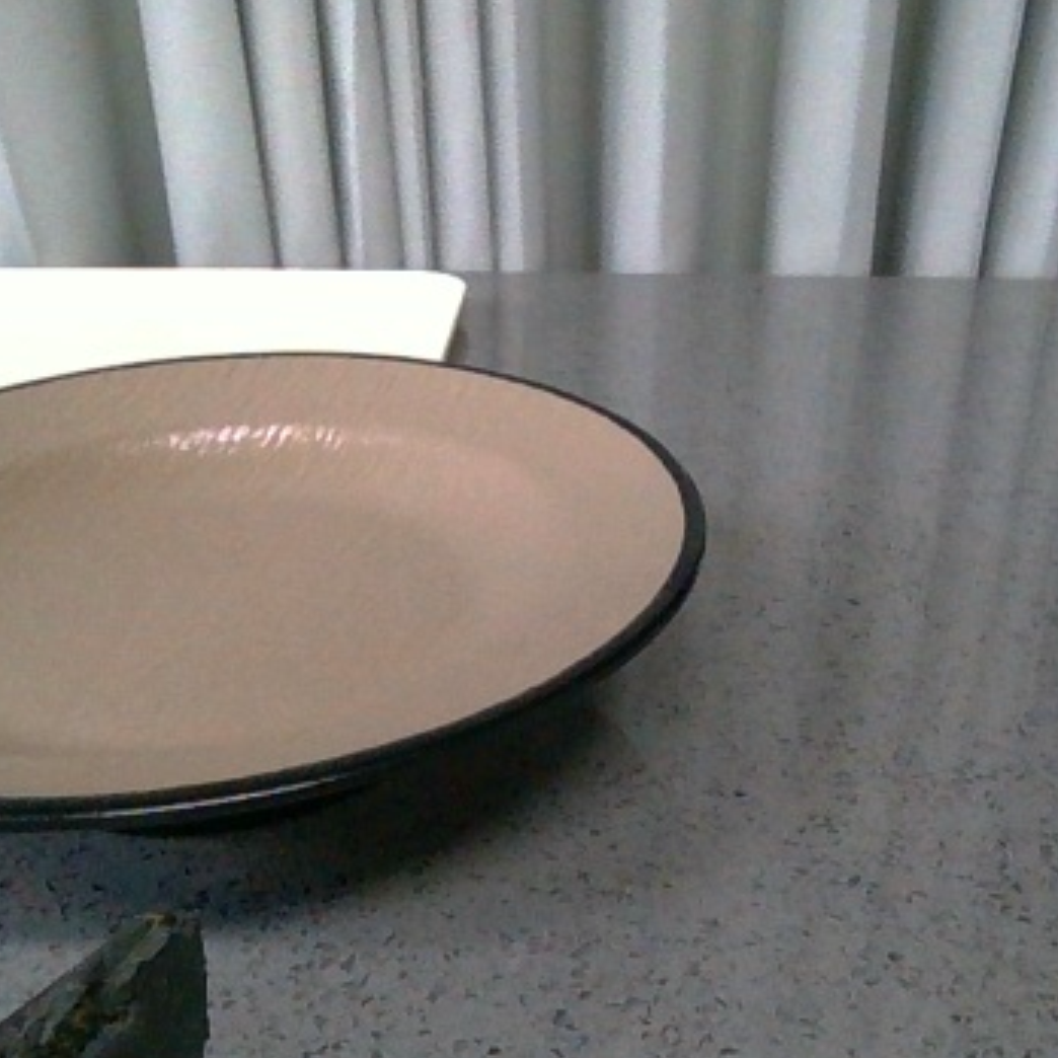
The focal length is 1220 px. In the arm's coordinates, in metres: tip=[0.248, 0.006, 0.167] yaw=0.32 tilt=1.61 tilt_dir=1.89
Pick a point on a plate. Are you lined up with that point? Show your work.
Plate: at (168, 591)
Going straight down, the gripper lands: below the image
Error right in the image ≈ -0.108 m
Error up in the image ≈ 0.192 m
Image right, in the arm's axes = (cos(yaw), sin(yaw)) = (cos(0.32), sin(0.32)) = (0.949, 0.315)
Image up, in the arm's axes = (-sin(yaw), cos(yaw)) = (-0.315, 0.949)
Move = error right × image right + error up × image up = -0.108 × (0.949, 0.315) + 0.192 × (-0.315, 0.949) = (-0.163, 0.148) m
Goal = tip + move = (0.248, 0.006) + (-0.163, 0.148) = (0.085, 0.154) m
Distance to move = √((-0.163)² + 0.148²) = 0.220 m
Lined up (within 0.02 m)? 0.220 ≥ 0.02, so no
